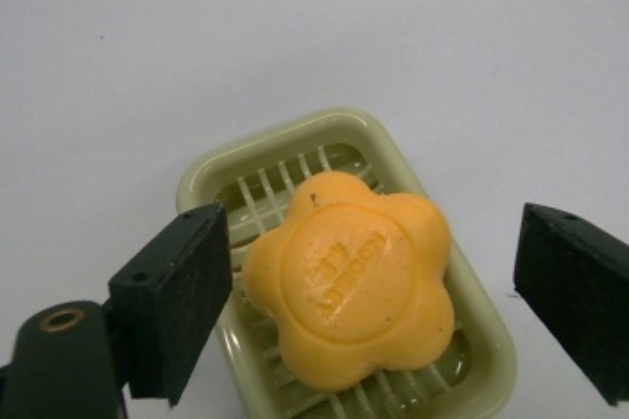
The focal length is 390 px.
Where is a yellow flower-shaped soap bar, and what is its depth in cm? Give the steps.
Pixel: (343, 271)
Endpoints: (253, 303), (449, 247)
Apparent size = sqrt((449 - 253)**2 + (303 - 247)**2) = 204 px
Real size ~ 5.7 cm
Depth = focal length * real size / apparent size = 390 * 5.7 / 204 = 10.9 cm
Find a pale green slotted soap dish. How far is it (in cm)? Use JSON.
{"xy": [248, 174], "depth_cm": 15.6}
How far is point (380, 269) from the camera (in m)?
0.104
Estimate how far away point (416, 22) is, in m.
0.219
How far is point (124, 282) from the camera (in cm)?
6.4
